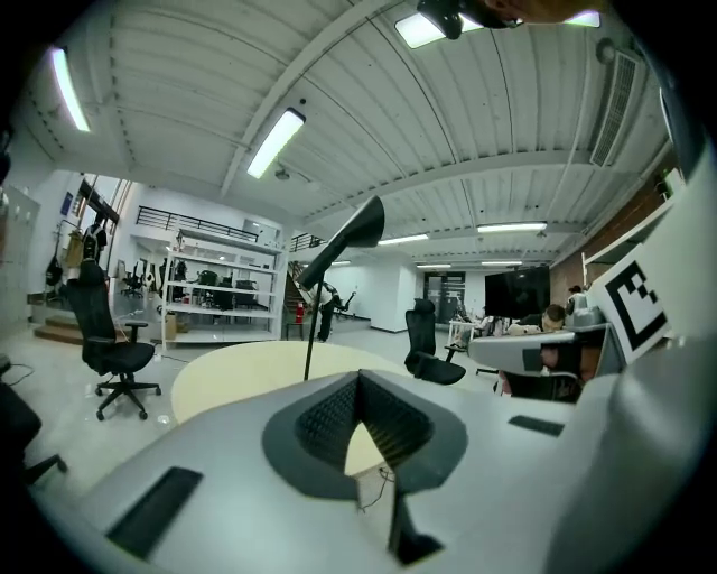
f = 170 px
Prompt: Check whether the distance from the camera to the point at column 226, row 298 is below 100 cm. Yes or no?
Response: no

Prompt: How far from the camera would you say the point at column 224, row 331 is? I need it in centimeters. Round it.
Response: 267 cm

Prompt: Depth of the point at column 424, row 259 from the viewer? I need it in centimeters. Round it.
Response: 547 cm

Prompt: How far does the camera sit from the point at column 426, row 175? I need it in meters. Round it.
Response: 2.00 m

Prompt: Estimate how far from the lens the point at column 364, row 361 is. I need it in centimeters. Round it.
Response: 94 cm

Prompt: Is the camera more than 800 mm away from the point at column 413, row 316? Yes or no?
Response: yes

